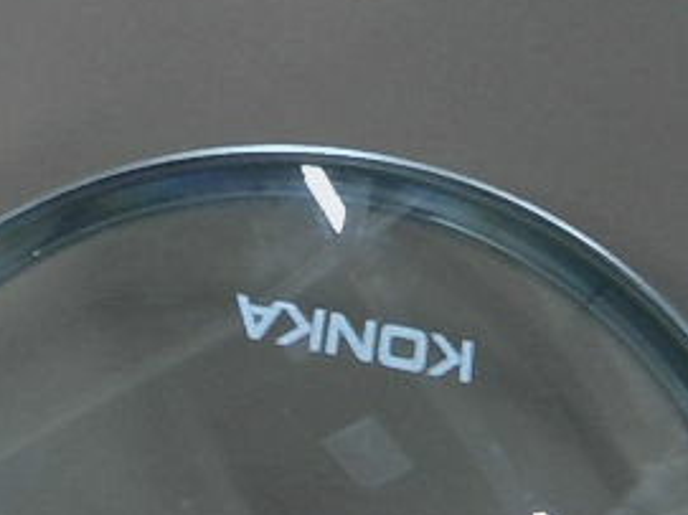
Need depth of the lid @ (300, 427) from the camera. roughly 207 mm
How far is the spot at (458, 460) from me, looking through this camera? roughly 212 mm
What distance is the spot at (3, 72) from the camera at? roughly 204 mm
How far is the spot at (44, 117) from me, looking through this camera? roughly 205 mm
Is the spot at (19, 36) more than 400 mm from where the picture was taken? no
How far off is the spot at (44, 364) from whoever took this picture? roughly 200 mm
